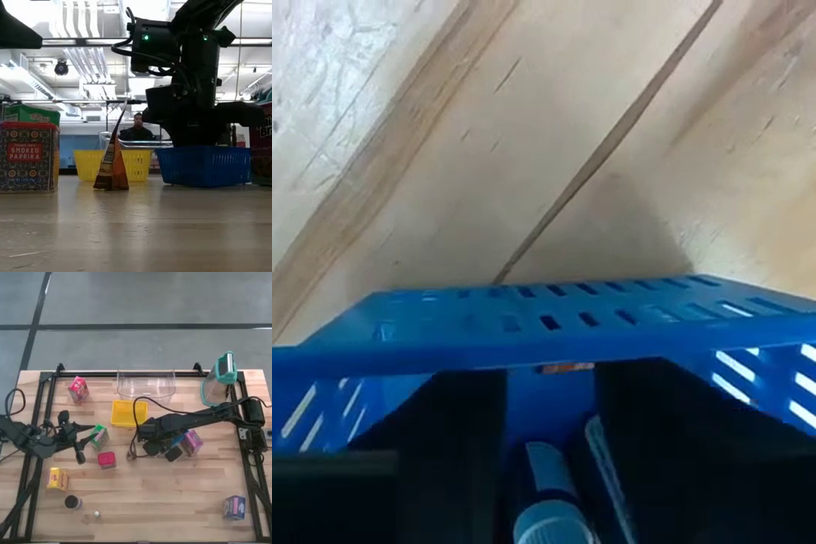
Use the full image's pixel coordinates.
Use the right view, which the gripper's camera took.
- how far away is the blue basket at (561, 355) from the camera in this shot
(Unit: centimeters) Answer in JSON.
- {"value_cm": 7.2}
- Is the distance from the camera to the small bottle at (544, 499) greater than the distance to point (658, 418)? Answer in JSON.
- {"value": true}
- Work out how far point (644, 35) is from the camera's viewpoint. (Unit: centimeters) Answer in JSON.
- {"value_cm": 11.2}
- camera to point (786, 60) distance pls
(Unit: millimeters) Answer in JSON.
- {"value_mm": 121}
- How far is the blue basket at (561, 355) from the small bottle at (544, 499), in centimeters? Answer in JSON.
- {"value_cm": 5.5}
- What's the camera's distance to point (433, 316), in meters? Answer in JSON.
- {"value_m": 0.089}
